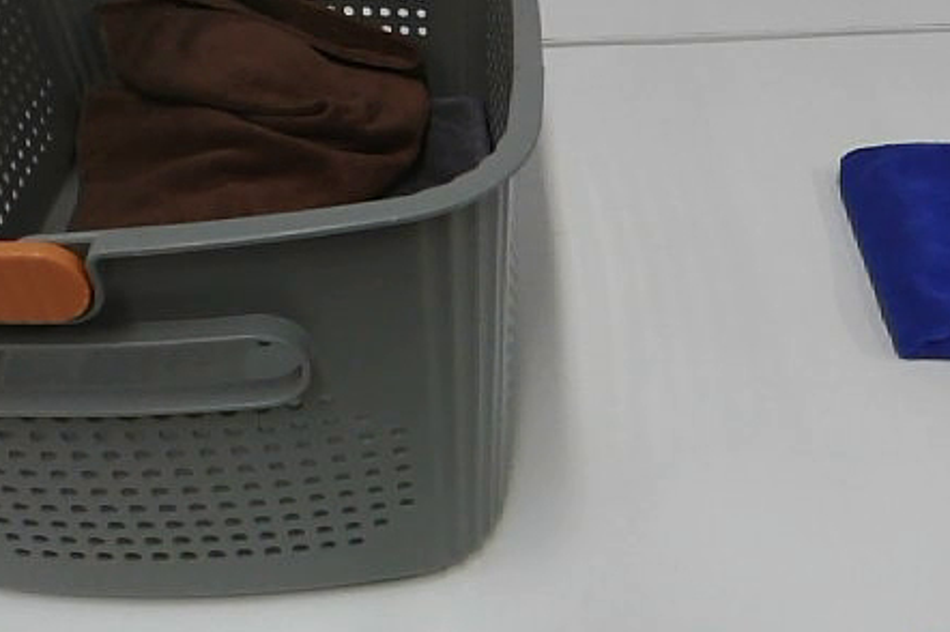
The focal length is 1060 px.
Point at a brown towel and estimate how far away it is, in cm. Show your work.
Pixel: (252, 104)
Endpoints: (83, 101), (424, 75)
Span in pixels = √((424 − 83)² + (101 − 75)²) = 342 px
Actual span ≈ 17.0 cm
Distance = focal length × actual span / span in pixels = 1060 × 17.0 / 342 = 52.7 cm
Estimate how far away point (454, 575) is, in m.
0.40
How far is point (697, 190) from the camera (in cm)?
53.4
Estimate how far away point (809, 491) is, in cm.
41.3
